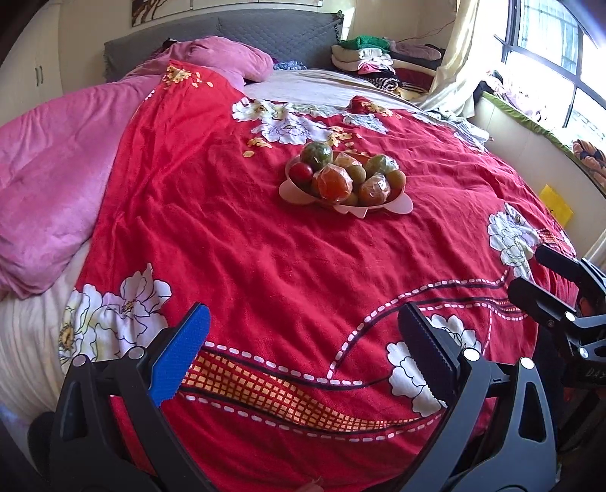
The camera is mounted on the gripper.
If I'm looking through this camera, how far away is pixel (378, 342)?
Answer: Depth: 6.4 inches.
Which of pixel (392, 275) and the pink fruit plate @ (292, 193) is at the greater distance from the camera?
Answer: The pink fruit plate @ (292, 193) lies farther out.
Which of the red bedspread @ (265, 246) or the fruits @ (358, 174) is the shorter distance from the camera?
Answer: Looks like the red bedspread.
